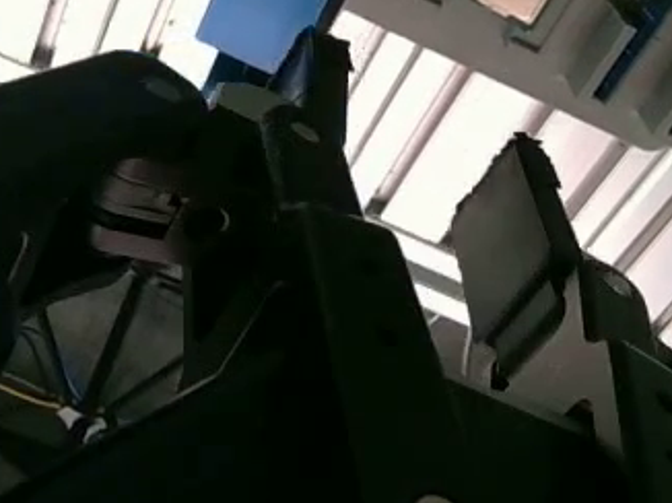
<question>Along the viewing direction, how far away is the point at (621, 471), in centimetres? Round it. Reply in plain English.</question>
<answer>Measured from the camera, the point at (621, 471) is 8 cm away.</answer>
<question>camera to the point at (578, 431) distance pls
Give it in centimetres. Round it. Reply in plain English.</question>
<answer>From the viewpoint of this photo, the point at (578, 431) is 9 cm away.</answer>
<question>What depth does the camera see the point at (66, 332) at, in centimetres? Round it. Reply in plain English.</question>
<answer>Along the camera's viewing axis, the point at (66, 332) is 157 cm out.</answer>
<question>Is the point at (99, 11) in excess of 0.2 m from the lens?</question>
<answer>Yes</answer>
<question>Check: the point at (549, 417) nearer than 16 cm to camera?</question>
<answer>Yes</answer>
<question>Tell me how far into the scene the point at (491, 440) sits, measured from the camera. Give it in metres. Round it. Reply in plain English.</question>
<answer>From where the picture was taken, the point at (491, 440) is about 0.09 m away.</answer>
